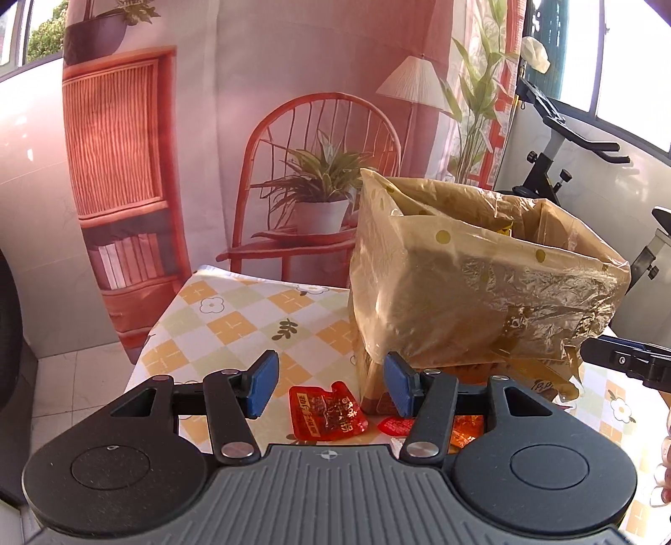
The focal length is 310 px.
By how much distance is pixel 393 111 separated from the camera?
25.35 inches

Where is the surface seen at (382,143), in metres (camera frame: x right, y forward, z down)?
(0.126, 0.683, -0.332)

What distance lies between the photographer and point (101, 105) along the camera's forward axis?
0.346 metres

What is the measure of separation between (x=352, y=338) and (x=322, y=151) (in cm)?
40.7

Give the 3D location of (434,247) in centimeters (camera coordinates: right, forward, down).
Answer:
(7.3, 20.9, -2.5)

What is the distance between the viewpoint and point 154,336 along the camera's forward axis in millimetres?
394

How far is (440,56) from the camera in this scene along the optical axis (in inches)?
23.65

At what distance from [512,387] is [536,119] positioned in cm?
165.3

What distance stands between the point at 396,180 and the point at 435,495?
1.241 feet

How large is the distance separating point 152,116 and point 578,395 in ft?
2.345

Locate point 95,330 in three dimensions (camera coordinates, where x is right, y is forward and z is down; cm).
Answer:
(-82.9, 87.7, 16.8)

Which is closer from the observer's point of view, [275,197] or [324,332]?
[324,332]

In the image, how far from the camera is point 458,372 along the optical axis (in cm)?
28.7

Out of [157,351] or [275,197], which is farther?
[275,197]

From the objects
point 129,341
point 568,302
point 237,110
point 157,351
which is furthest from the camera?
point 129,341

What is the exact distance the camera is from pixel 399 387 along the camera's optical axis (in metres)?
0.104

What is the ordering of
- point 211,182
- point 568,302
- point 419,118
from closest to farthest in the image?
point 568,302 < point 211,182 < point 419,118

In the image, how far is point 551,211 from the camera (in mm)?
372

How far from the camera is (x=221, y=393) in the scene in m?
0.082

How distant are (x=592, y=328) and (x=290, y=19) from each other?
668mm

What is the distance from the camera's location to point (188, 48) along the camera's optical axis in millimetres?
370

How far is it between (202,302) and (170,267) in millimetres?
179
